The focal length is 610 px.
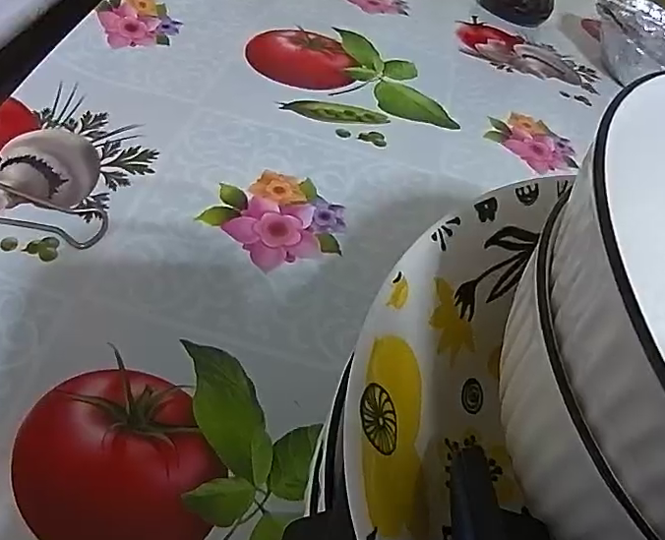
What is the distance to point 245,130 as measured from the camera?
28.4cm

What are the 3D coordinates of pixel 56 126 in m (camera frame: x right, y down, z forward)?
(-0.132, -0.069, 0.261)

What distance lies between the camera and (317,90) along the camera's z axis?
12.57 inches

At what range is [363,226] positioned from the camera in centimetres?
25.8

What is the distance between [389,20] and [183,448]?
13.11 inches

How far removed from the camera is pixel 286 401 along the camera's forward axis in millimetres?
196

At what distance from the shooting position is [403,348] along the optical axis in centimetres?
11.8

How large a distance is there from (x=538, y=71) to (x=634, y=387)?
0.388 m

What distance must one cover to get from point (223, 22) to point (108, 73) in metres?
0.090

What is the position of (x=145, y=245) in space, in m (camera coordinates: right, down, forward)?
(-0.073, -0.010, 0.227)

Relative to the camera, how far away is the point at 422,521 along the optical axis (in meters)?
0.098

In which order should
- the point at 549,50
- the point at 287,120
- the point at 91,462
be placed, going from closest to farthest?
the point at 91,462 < the point at 287,120 < the point at 549,50

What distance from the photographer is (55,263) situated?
0.213m

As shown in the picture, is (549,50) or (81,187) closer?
(81,187)

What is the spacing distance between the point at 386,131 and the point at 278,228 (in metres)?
0.096

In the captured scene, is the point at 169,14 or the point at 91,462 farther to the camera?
the point at 169,14

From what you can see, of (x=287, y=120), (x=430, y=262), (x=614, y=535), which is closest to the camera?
(x=614, y=535)

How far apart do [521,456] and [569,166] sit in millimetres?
271

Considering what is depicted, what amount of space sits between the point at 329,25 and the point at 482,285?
293mm

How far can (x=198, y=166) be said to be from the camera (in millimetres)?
261

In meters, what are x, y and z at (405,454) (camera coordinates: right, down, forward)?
(0.013, 0.033, 0.105)

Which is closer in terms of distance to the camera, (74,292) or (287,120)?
(74,292)

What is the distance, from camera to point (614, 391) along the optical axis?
7.4 cm
